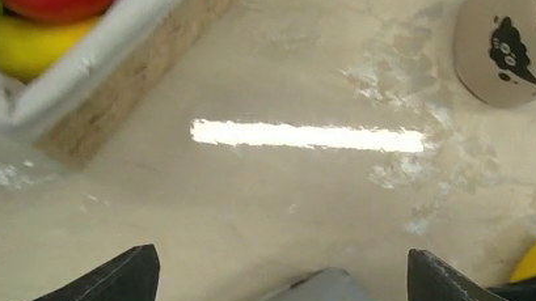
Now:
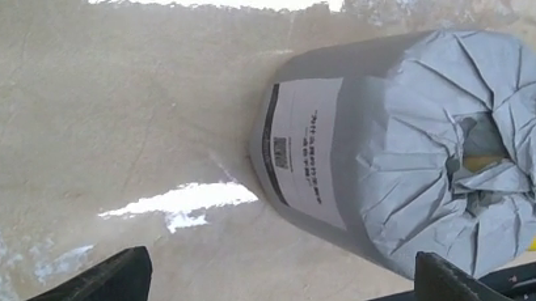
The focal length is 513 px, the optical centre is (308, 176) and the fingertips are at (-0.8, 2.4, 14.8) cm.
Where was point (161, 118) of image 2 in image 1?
[235, 249]
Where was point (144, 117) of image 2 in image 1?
[224, 248]
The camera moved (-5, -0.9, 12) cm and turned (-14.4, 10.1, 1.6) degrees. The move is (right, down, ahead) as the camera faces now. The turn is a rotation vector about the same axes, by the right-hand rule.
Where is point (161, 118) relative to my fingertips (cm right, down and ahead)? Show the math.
In image 1: (235, 249)
Lens distortion: small
Without the rotation = (235, 249) rotated by (14.4, -10.1, -1.6) degrees = (140, 123)
Disparity in x = 140 - 161 = -21 px
Pixels from centre = 140 - 308 = -168 px
Depth = (focal length · move right - pixels from centre · move ahead) / disparity = (513 · (-5) - (-168) · 12) / (-21) = (-2565 - (-2016)) / (-21) = -549 / (-21) = 26.1 cm
Right of the camera = (x - centre x) · depth / focal length = (161 - 308) · 26.1 / 513 = -7.5 cm
Down from the camera = (y - centre y) · depth / focal length = (118 - 176) · 26.1 / 513 = -3.0 cm
Offset = (right, down, depth) - fingertips = (-7.5, -3.0, 26.1) - (-0.8, 2.4, 14.8) = (-6.7, -5.4, 11.3) cm
If I closed now, would that point be between the fingertips? no
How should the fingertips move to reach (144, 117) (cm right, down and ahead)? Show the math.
In image 1: (224, 248)
Lens distortion: small
Without the rotation = (224, 248) rotated by (14.4, -10.1, -1.6) degrees = (128, 122)
Disparity in x = 128 - 144 = -16 px
Pixels from centre = 128 - 308 = -180 px
Depth = (focal length · move right - pixels from centre · move ahead) / disparity = (513 · (-5) - (-180) · 12) / (-16) = (-2565 - (-2160)) / (-16) = -405 / (-16) = 25.3 cm
Right of the camera = (x - centre x) · depth / focal length = (144 - 308) · 25.3 / 513 = -8.1 cm
Down from the camera = (y - centre y) · depth / focal length = (117 - 176) · 25.3 / 513 = -2.9 cm
Offset = (right, down, depth) - fingertips = (-8.1, -2.9, 25.3) - (-0.8, 2.4, 14.8) = (-7.3, -5.3, 10.5) cm
If I closed now, would that point be between the fingertips? no
